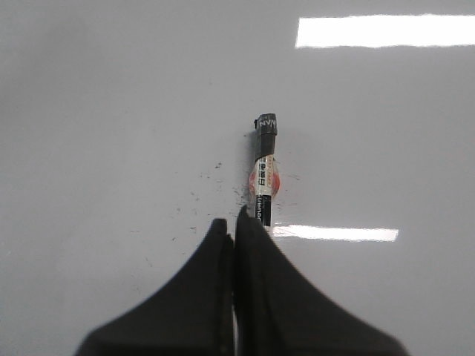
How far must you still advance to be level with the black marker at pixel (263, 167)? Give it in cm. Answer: About 21.8 centimetres.
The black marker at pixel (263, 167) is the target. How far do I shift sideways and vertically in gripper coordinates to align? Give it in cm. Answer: Right: 2.7 centimetres, down: 5.0 centimetres.
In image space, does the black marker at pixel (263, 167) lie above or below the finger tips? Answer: Above.
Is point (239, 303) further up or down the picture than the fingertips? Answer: Down.
